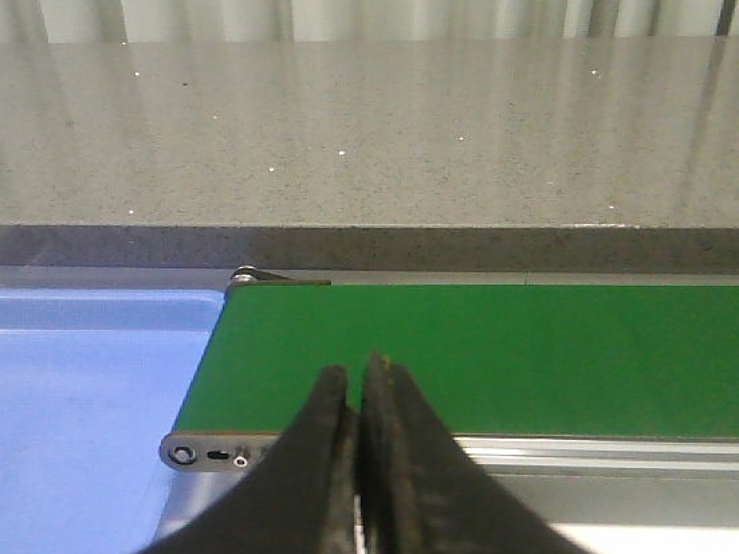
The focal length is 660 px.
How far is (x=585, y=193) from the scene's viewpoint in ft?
1.83

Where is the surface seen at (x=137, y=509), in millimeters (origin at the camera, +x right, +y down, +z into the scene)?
(-134, 134, 386)

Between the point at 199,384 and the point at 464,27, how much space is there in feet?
2.84

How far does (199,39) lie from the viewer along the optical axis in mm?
1098

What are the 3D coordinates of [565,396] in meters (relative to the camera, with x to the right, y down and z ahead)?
(0.113, 0.069, 0.383)

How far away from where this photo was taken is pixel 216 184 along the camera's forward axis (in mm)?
592

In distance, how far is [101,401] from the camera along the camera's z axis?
1.606 feet

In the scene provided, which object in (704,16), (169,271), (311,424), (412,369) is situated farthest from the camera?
(704,16)

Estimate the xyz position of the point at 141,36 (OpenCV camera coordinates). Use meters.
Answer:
(-0.377, -0.397, 1.083)

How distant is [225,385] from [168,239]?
0.18m

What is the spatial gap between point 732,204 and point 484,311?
239mm

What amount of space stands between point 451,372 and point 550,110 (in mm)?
451

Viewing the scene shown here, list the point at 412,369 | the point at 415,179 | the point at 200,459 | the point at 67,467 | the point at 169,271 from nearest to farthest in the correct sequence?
the point at 200,459, the point at 412,369, the point at 67,467, the point at 169,271, the point at 415,179

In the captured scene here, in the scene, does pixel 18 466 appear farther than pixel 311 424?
Yes

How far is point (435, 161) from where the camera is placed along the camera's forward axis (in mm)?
627

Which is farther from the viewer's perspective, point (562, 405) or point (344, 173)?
point (344, 173)

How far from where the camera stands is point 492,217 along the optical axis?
20.58 inches

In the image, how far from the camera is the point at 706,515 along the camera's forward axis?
1.298 feet

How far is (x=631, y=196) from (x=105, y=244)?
435 mm

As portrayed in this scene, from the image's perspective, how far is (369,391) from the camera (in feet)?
0.37

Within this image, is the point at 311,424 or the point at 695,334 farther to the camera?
the point at 695,334

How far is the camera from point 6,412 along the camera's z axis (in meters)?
0.48

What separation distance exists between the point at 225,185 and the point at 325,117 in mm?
205
